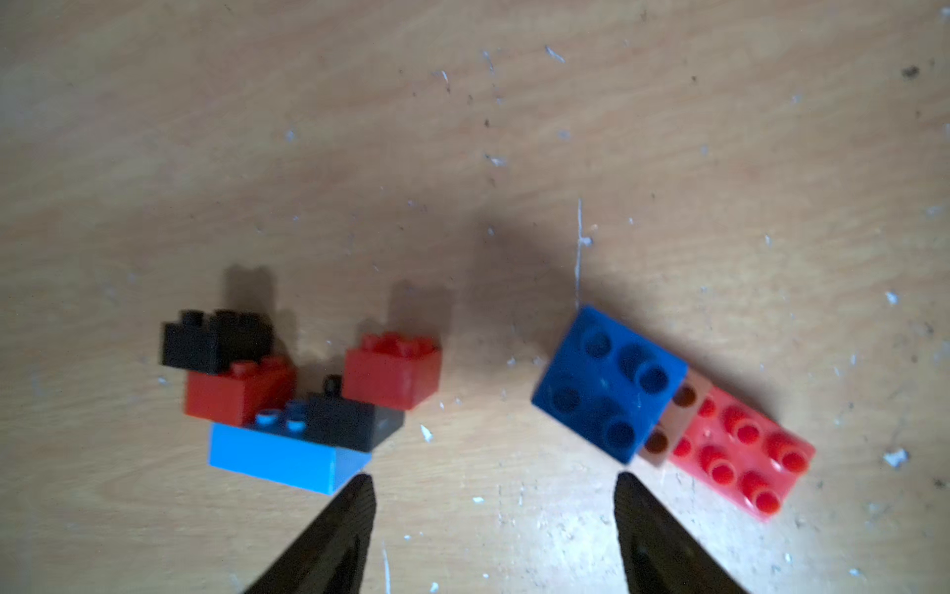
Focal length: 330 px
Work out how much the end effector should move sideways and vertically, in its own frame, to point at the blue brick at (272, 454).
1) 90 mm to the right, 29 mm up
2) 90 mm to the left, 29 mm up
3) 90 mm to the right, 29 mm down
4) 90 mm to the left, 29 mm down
4
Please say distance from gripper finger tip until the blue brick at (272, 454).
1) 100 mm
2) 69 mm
1
